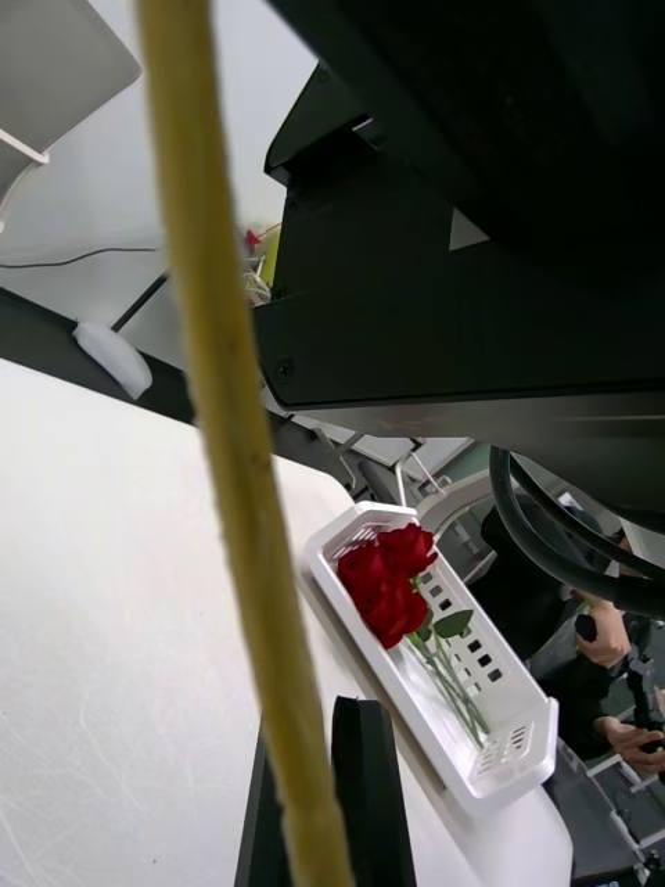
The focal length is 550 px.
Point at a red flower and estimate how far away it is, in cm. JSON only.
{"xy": [391, 607], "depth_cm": 64.3}
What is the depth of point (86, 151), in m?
1.776
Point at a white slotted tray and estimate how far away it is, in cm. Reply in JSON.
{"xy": [520, 746], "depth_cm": 66.9}
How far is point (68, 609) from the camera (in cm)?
38.0
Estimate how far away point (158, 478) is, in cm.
59.2
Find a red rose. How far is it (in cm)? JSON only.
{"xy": [409, 549], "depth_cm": 76.7}
